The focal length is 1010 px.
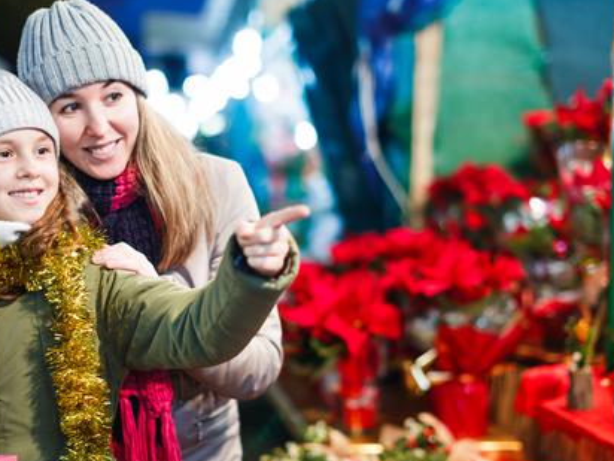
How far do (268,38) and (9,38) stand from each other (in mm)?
11342

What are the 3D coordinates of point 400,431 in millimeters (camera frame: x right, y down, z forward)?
(303, 657, 3312)

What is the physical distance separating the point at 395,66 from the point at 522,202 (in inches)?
42.8

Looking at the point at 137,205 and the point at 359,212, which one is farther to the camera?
the point at 359,212

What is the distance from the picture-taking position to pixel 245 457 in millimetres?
4131

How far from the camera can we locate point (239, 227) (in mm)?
1548

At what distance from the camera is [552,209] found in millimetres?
4048

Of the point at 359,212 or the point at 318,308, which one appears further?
the point at 359,212

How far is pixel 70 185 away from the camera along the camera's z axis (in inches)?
78.1

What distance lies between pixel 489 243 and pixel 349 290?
0.87 m

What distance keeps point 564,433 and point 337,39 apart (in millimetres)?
2956

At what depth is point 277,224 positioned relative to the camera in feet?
5.02

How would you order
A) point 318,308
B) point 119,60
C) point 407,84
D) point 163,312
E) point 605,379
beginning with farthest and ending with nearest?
point 407,84
point 318,308
point 605,379
point 119,60
point 163,312

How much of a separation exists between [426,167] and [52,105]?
2.94m

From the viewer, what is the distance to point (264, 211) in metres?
7.28

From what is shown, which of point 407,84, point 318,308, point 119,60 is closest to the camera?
point 119,60

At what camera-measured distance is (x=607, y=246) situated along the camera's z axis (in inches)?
133

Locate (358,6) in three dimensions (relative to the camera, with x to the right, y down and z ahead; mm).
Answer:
(248, -1089, 4998)

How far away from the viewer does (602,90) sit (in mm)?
3828

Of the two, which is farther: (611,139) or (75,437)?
(611,139)

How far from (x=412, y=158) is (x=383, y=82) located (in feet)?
1.31

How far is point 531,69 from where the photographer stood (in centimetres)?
479

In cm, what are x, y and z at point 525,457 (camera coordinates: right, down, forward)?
(71, 74, 334)
